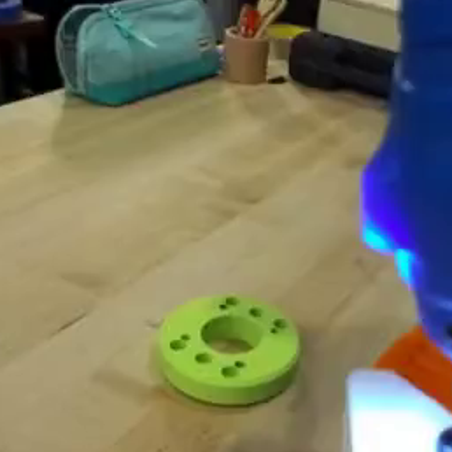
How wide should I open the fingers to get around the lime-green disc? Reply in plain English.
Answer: The physical width of the lime-green disc comes out to 8.7 centimetres.
